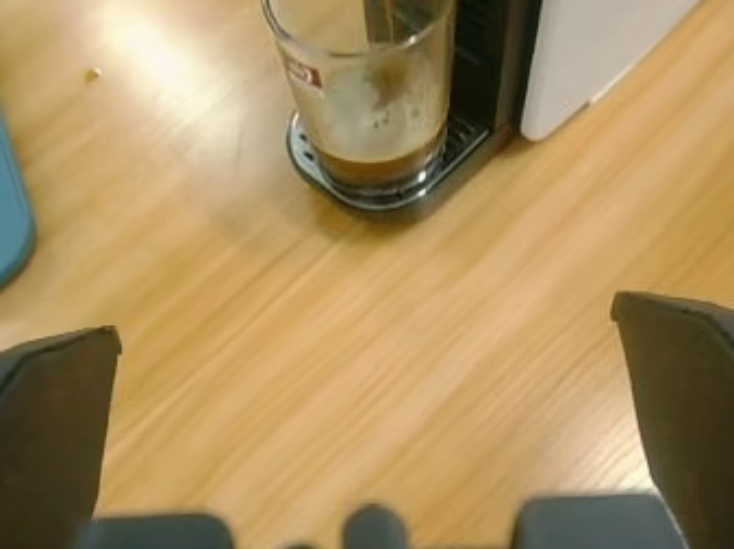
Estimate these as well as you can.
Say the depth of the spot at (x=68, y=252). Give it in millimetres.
337

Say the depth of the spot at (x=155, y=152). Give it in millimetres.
364

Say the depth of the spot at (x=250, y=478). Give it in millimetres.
270

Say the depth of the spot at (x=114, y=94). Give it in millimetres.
388

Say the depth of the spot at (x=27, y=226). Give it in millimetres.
336

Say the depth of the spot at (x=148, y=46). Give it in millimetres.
404

